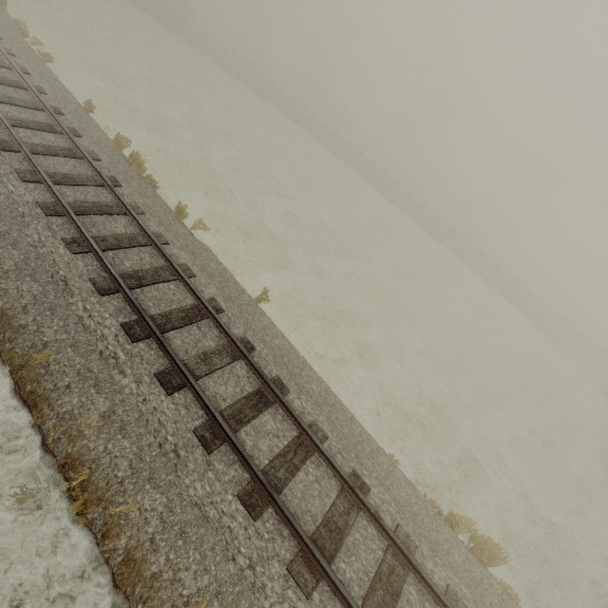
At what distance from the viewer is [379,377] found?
11859 millimetres

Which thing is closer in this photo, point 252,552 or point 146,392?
point 252,552

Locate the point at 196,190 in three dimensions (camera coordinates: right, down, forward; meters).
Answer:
(-5.21, -5.48, 14.68)

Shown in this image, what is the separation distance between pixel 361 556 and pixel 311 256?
1250 centimetres

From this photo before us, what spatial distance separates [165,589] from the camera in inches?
175

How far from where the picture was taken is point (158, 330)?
670cm

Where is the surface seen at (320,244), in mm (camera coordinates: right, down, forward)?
(960, -3430, 17562)

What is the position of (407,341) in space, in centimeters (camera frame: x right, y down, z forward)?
(501, 183, 1479)

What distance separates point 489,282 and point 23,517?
33535 millimetres

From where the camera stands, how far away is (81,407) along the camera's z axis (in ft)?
17.7

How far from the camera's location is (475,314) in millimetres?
22016

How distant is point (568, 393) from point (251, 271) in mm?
22201

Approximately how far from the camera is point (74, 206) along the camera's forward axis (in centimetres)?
818

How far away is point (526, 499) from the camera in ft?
36.0

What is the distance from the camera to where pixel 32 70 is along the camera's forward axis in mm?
12070

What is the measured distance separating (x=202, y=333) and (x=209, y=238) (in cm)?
625

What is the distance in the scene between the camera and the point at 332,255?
1742cm

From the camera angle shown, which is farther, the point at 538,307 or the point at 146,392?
the point at 538,307

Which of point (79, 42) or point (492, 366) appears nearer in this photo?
point (492, 366)

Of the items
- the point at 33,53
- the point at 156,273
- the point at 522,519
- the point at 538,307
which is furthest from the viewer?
the point at 538,307

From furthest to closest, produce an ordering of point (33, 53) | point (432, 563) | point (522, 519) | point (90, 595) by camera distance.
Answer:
point (33, 53) > point (522, 519) > point (432, 563) > point (90, 595)
